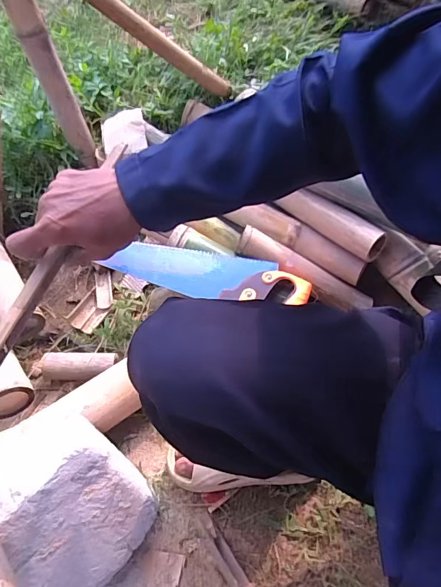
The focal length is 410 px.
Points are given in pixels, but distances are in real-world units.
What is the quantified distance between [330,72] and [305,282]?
1.455ft

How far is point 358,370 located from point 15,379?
56.6 centimetres

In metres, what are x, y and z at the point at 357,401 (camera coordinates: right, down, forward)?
(0.126, 0.099, 0.382)

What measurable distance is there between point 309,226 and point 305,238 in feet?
0.100

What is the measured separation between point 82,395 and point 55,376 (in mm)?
114

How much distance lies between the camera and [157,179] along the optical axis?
0.364 meters

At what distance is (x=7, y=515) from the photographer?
1.730 feet

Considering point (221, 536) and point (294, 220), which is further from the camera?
point (294, 220)

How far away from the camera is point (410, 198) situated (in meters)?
0.312

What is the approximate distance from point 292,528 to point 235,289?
0.405 meters

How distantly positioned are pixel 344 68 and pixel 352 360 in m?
0.243

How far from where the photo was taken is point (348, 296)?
0.794m

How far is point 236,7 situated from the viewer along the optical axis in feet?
3.997

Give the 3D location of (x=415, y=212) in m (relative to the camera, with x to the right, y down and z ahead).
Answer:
(0.149, -0.062, 0.316)

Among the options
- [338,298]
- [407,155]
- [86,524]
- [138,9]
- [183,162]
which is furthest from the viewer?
[138,9]

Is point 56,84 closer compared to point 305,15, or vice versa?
point 56,84

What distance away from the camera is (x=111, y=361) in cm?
78.0

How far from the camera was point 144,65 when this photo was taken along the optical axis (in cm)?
110.6

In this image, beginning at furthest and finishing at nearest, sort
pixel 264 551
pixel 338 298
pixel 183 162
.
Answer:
pixel 338 298, pixel 264 551, pixel 183 162

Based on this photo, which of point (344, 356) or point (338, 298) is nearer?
point (344, 356)

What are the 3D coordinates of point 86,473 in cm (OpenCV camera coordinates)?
(-18.3, 24.6, 56.5)

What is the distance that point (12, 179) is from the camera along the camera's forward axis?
0.968 metres

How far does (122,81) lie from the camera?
1.102 metres
